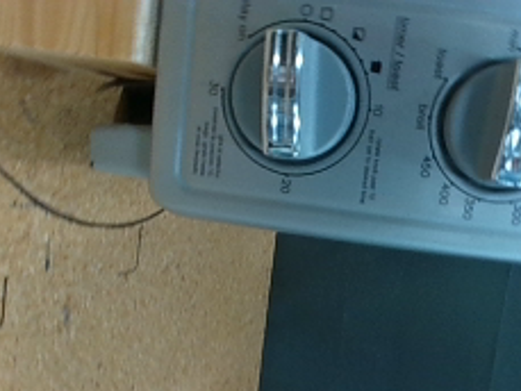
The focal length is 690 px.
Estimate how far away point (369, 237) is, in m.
0.208
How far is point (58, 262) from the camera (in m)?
0.296
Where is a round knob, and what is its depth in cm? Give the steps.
Location: (292, 85)
Edges: (249, 54), (337, 142)
Size in pixels = √((337 - 249)² + (142 - 54)²) = 124 px
True size ≈ 3.6 cm
Depth = focal length · true size / size in pixels = 690 · 3.6 / 124 = 20.0 cm
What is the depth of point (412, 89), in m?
0.201
